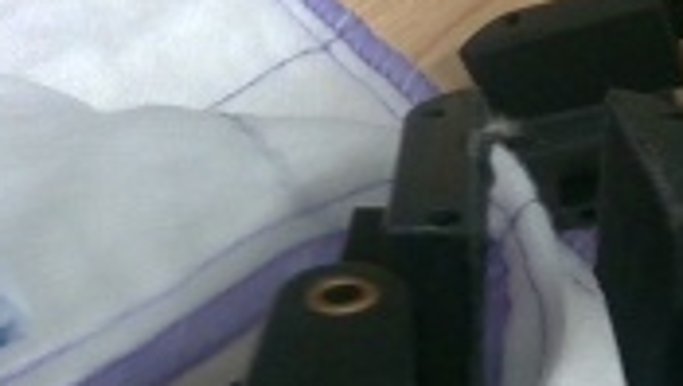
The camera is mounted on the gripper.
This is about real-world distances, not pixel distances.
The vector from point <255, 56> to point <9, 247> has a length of 6.8 centimeters.
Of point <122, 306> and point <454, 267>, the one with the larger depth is point <122, 306>.
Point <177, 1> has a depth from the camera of 17.3 centimeters.
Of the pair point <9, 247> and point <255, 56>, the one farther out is point <255, 56>.
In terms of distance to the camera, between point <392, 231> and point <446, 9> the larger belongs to point <446, 9>.
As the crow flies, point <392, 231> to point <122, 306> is 5.6 centimeters.
